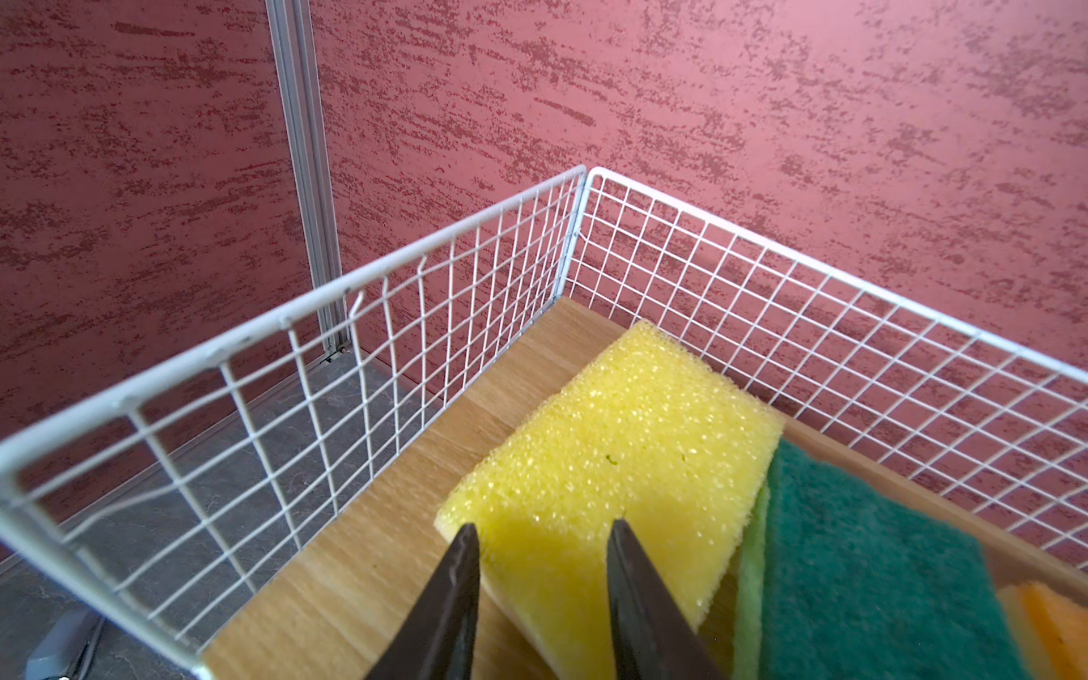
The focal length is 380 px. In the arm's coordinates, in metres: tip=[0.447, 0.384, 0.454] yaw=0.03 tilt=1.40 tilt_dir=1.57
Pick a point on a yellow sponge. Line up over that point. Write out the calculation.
Yellow sponge: pixel (618, 441)
Where the gripper would land: (530, 557)
Gap right in the picture ≈ 0.028 m
Gap up in the picture ≈ 0.033 m
Picture right, in the arm's axes = (cos(yaw), sin(yaw)) = (cos(0.03), sin(0.03)) = (1.000, 0.030)
Picture up, in the arm's axes = (-sin(yaw), cos(yaw)) = (-0.030, 1.000)
Move = gap right × picture right + gap up × picture up = 0.028 × (1.000, 0.030) + 0.033 × (-0.030, 1.000) = (0.027, 0.034) m
Target = tip + move = (0.447, 0.384) + (0.027, 0.034) = (0.474, 0.418) m
Distance to move = √(0.027² + 0.034²) = 0.043 m
Lined up already (within 0.02 m)? 0.043 ≥ 0.02, so no
